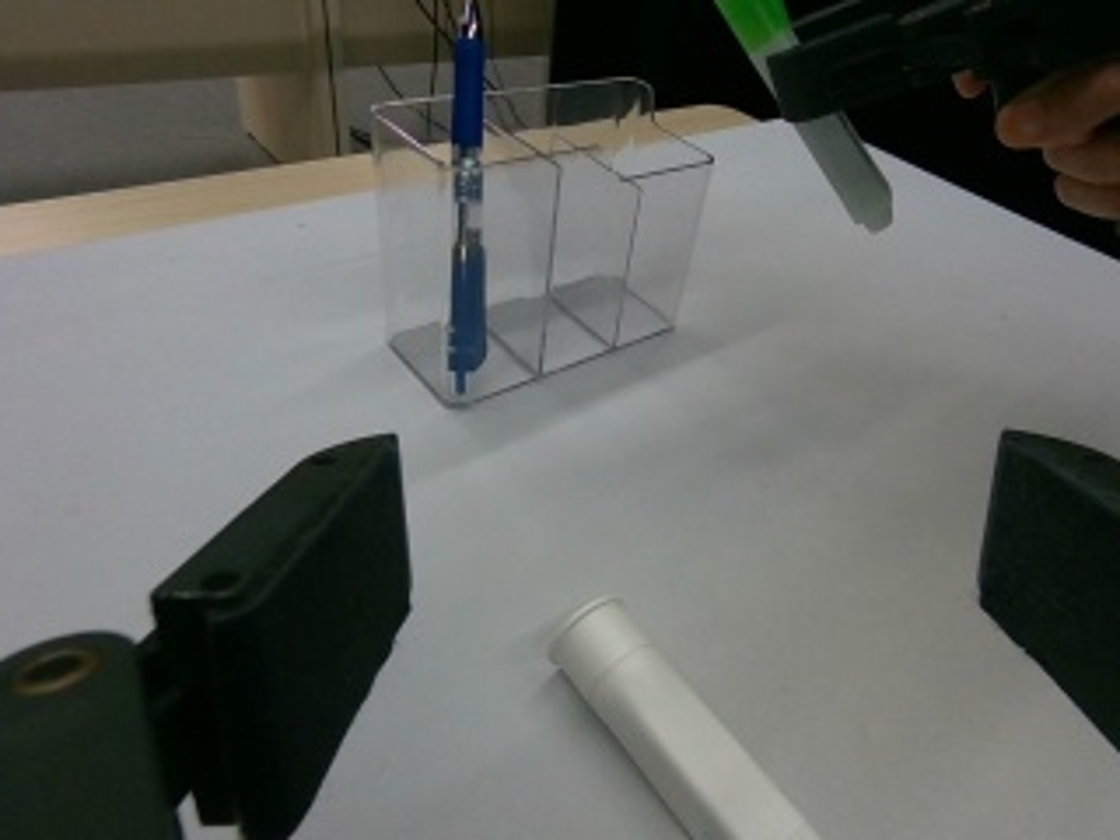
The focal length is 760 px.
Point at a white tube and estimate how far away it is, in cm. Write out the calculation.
Location: (726, 803)
Opposite edges: (640, 771), (710, 712)
Apparent size = sqrt((710 - 640)^2 + (771 - 712)^2) = 92 px
Real size ≈ 2.3 cm
Depth = focal length * real size / apparent size = 760 * 2.3 / 92 = 19.0 cm
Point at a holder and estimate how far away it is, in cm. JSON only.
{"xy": [593, 176], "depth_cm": 27.5}
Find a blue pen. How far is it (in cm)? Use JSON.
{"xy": [470, 260], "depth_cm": 26.4}
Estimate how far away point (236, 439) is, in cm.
27.3
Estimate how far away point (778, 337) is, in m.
0.381
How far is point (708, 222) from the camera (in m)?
0.472
